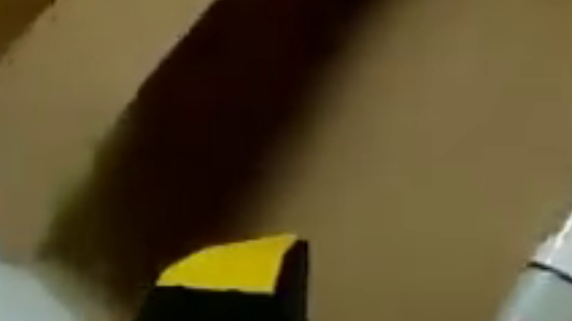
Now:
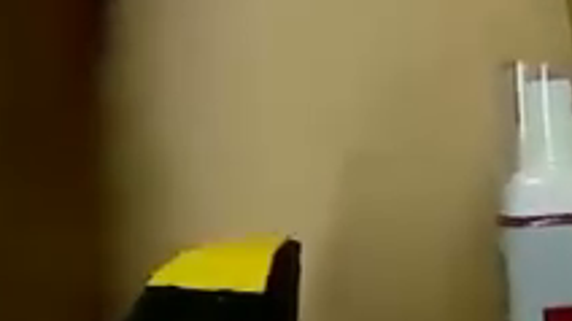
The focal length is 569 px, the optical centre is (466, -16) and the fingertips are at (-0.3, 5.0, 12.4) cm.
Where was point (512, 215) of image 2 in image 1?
[535, 261]
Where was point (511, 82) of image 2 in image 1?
out of view
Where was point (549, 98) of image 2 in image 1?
out of view
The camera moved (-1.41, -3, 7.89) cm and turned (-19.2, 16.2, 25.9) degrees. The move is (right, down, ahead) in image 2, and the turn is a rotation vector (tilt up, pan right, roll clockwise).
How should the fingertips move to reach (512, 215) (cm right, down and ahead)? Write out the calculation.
Same point in image 1: (535, 261)
Lens distortion: significant, but it mostly cancels in the depth
Corrected for the turn = (535, 261) rotated by (19.2, -16.2, -25.9) degrees = (441, 37)
Parallax in y = 37 − 215 = -178 px
Pixels from centre = 37 − (-16) = 53 px
Depth = (focal length × move down − pixels from centre × move ahead) ÷ parallax = (569 × (-3) − 53 × 7.89) ÷ (-178) = (-1707 − 418.17) ÷ (-178) = -2125.17 ÷ (-178) = 11.9 cm
Right of the camera ≈ 1.0 cm
Down from the camera ≈ 5.2 cm
From the fingertips = (right, down, depth) − fingertips = (1.0, 5.2, 11.9) − (-0.3, 5.0, 12.4) = (1.3, 0.2, -0.5) cm
Between the fingers? yes
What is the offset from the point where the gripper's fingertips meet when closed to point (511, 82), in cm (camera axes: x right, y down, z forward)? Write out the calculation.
Same point in image 1: out of view, so can't triangulate
Depth by eye ≈ 14.8 cm
Right of the camera = (x − centre x) × depth ÷ focal length = (511 − 466) × 14.8 ÷ 569 = 1.2 cm
Down from the camera = (y − centre y) × depth ÷ focal length = (82 − (-16)) × 14.8 ÷ 569 = 2.5 cm
From the fingertips = (right, down, depth) − fingertips = (1.2, 2.5, 14.8) − (-0.3, 5.0, 12.4) = (1.5, -2.5, 2.4) cm
Between the fingers? no
